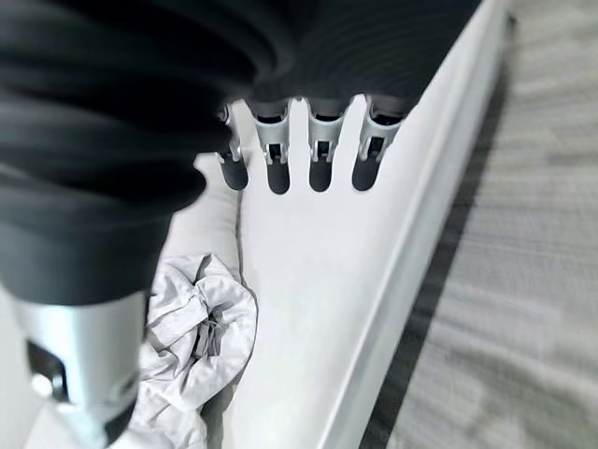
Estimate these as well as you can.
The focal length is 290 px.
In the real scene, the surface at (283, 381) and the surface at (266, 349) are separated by 0.063 metres, point to point.
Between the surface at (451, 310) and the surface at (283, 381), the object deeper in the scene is the surface at (451, 310).
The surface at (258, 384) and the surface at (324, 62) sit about 0.466 metres from each other.
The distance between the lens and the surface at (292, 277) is 0.470 metres.
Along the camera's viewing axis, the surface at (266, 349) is 0.466 metres out.
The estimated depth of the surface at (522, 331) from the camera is 0.519 metres.
